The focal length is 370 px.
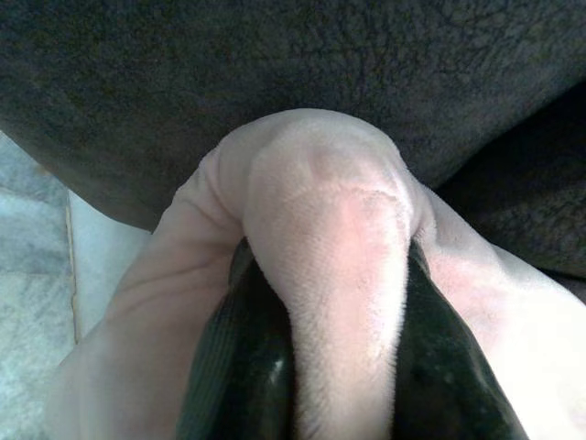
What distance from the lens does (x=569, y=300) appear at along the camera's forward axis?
0.117 meters

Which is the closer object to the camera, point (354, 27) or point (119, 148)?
point (354, 27)

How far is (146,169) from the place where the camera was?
15.5 centimetres

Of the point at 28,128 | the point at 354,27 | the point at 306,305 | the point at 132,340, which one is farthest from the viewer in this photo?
the point at 28,128

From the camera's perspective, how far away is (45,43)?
0.323ft

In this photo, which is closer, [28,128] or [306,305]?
[306,305]

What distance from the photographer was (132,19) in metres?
0.088

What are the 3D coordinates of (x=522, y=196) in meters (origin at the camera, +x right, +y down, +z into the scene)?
(0.072, -0.006, 0.117)

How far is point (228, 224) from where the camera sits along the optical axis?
3.87 inches

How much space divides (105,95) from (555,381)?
0.158 metres

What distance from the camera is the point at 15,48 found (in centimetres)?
10.1

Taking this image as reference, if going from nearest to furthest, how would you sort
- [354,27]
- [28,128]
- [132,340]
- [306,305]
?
[306,305]
[354,27]
[132,340]
[28,128]

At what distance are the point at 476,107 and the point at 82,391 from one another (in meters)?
0.135

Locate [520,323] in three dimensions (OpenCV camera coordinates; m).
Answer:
(0.064, 0.031, 0.105)

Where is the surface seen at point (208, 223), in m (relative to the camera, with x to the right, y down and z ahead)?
(-0.024, 0.002, 0.102)

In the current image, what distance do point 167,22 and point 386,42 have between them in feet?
0.169

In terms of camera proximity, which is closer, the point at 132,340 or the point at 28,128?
the point at 132,340

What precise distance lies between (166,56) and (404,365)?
9.1 centimetres

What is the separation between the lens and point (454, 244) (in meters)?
0.107

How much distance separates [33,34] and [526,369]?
159mm

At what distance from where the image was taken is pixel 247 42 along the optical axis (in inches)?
3.43

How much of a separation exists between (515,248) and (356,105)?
7.4cm

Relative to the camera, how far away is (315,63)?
0.089 m
